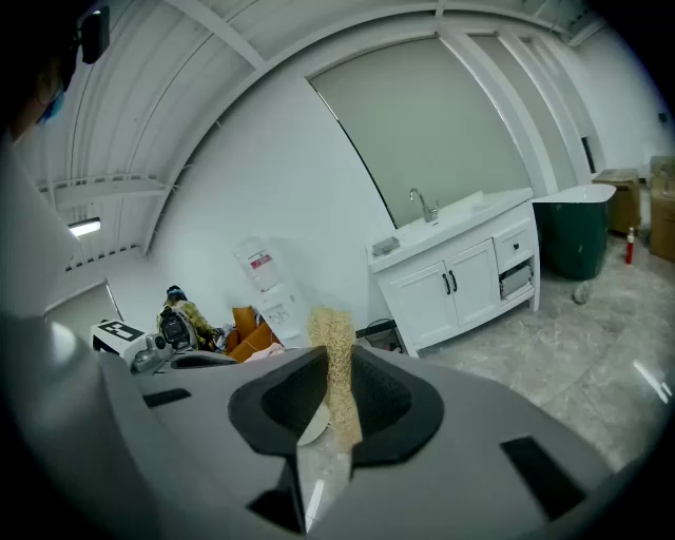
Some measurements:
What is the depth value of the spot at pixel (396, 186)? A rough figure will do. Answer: roughly 119 cm
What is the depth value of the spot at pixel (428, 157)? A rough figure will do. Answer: roughly 106 cm
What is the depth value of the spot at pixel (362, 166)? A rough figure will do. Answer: roughly 109 cm
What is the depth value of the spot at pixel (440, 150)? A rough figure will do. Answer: roughly 102 cm
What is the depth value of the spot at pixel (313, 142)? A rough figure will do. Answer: roughly 110 cm
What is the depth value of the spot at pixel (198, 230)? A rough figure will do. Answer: roughly 165 cm
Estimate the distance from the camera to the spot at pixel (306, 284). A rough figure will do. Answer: roughly 150 cm
